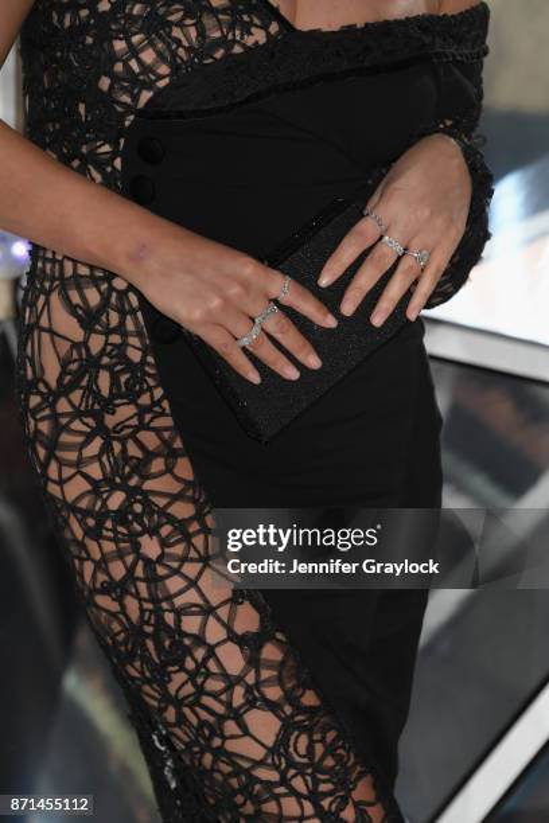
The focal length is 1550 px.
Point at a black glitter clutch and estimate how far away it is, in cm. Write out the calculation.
Pixel: (328, 342)
Opposite edges: (250, 436), (385, 170)
Apparent size = sqrt((385 - 250)^2 + (436 - 170)^2) = 298 px
True size: about 24.0 cm
Depth = focal length * true size / apparent size = 1550 * 24.0 / 298 = 124.8 cm
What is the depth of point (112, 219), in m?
1.18
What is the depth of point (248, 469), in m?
1.30
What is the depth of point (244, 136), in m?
1.24
